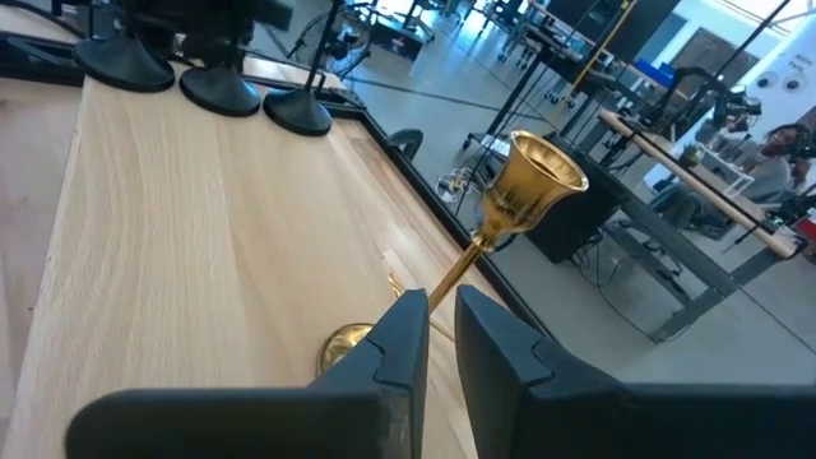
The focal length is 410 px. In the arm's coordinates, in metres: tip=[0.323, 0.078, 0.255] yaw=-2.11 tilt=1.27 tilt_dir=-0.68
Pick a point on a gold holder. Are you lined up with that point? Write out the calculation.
Gold holder: pixel (542, 177)
Going straight down, the gripper lands: below the image
Gap right in the image ≈ 0.032 m
Gap up in the image ≈ 0.053 m
Image right, in the arm's axes = (cos(yaw), sin(yaw)) = (cos(-2.11), sin(-2.11)) = (-0.513, -0.858)
Image up, in the arm's axes = (-sin(yaw), cos(yaw)) = (0.858, -0.513)
Move = gap right × image right + gap up × image up = 0.032 × (-0.513, -0.858) + 0.053 × (0.858, -0.513) = (0.029, -0.055) m
Goal = tip + move = (0.323, 0.078) + (0.029, -0.055) = (0.352, 0.023) m
Distance to move = √(0.029² + (-0.055)²) = 0.062 m
Lined up (within 0.02 m)? 0.062 ≥ 0.02, so no
